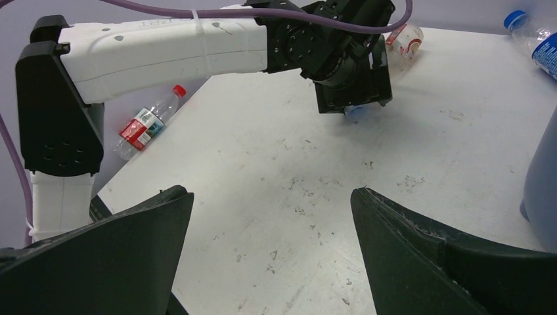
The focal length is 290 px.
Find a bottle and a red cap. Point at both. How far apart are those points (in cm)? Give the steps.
Bottle: pixel (146, 125), depth ≈ 68.1 cm
Red cap: pixel (178, 93), depth ≈ 73.6 cm
Difference across the image ≈ 10.6 cm
Depth difference = 73.6 − 68.1 = 5.5 cm
Distance = √(difference across the image² + depth difference²) = √(10.6² + 5.5²) = 11.9 cm
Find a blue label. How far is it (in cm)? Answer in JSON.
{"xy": [542, 55], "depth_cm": 41.5}
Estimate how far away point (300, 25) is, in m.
0.294
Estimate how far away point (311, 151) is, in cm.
51.8
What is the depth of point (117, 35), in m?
0.244
